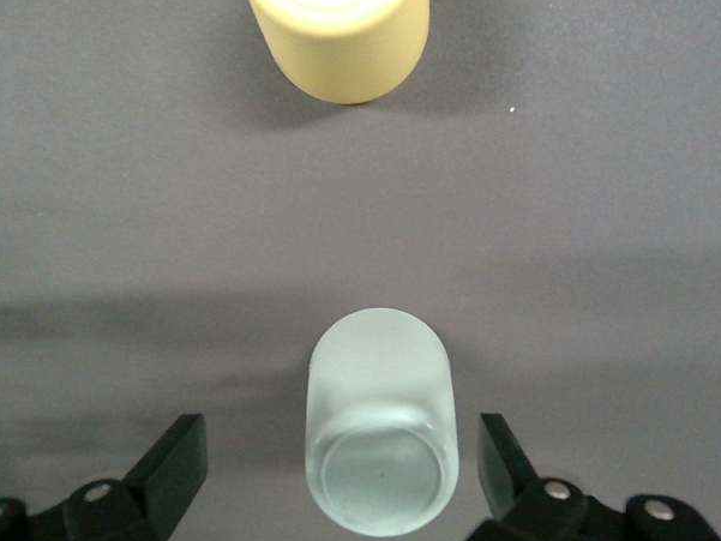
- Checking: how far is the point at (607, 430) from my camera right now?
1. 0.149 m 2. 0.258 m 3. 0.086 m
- 2
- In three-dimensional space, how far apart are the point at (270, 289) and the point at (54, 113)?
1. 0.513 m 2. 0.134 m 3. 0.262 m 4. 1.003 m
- 2
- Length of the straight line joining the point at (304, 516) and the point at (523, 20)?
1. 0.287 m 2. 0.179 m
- 1
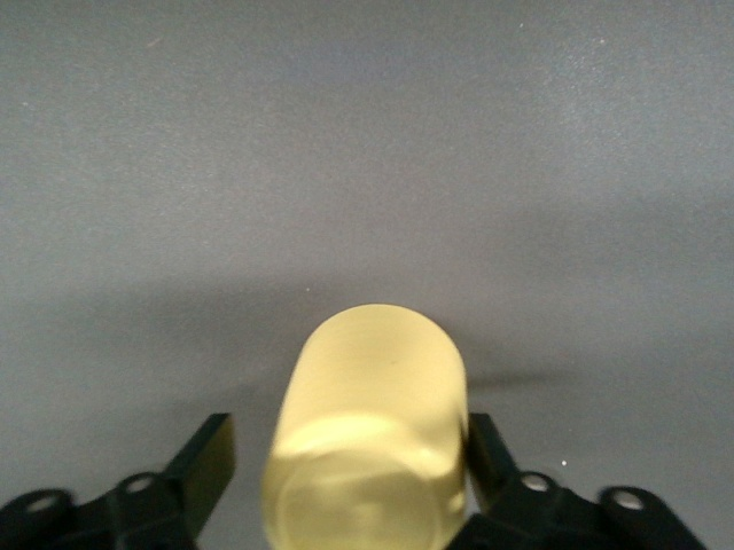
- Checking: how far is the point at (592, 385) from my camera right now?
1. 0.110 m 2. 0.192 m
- 2
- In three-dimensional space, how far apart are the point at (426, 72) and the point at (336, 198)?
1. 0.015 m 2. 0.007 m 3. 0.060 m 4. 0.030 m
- 3
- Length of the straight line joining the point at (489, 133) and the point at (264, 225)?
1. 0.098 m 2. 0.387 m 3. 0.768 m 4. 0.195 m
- 1
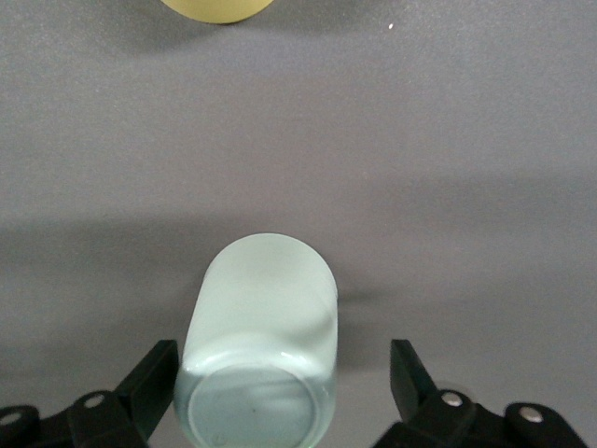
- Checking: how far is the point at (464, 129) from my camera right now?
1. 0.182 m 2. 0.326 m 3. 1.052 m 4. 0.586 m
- 1
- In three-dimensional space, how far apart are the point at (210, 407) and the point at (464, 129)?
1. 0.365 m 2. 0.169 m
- 2
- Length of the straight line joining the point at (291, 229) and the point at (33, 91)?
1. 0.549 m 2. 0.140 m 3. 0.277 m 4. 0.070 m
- 2
